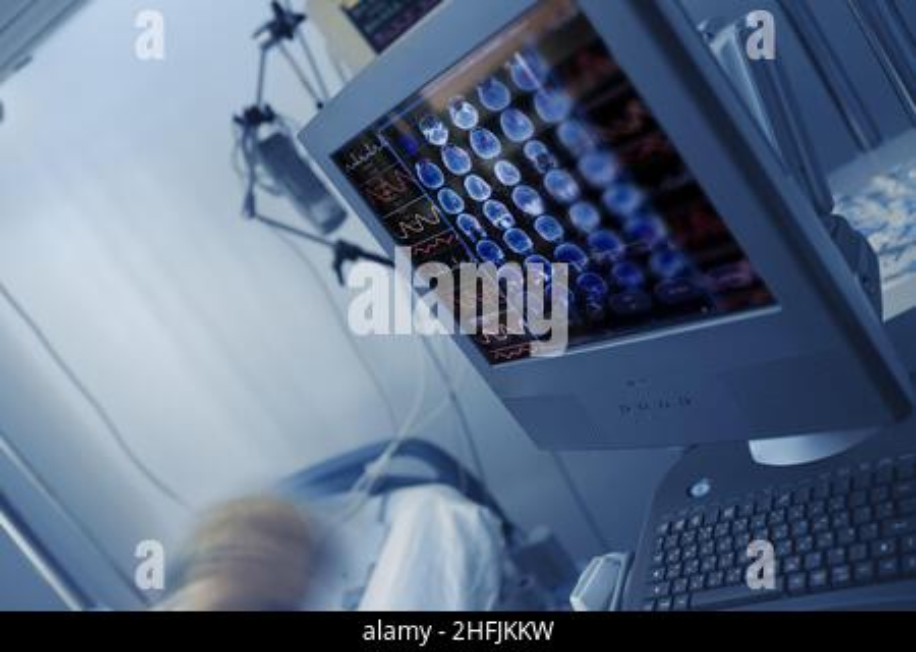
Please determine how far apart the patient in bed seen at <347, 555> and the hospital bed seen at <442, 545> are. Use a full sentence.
The straight-line distance between the patient in bed seen at <347, 555> and the hospital bed seen at <442, 545> is 36 centimetres.
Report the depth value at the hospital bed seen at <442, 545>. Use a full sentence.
The estimated depth of the hospital bed seen at <442, 545> from the camera is 337 centimetres.
